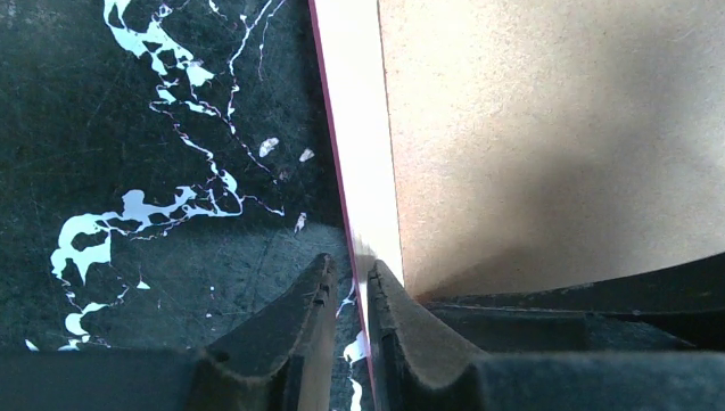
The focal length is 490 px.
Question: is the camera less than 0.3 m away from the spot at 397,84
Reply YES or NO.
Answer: YES.

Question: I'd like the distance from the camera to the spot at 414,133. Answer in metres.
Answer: 0.14 m.

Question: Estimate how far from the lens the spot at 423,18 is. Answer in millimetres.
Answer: 129 mm.

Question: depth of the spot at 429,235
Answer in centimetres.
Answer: 16 cm.

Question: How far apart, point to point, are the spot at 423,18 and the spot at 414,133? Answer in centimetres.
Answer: 3 cm.

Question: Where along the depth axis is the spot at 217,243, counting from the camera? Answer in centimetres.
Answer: 16 cm.

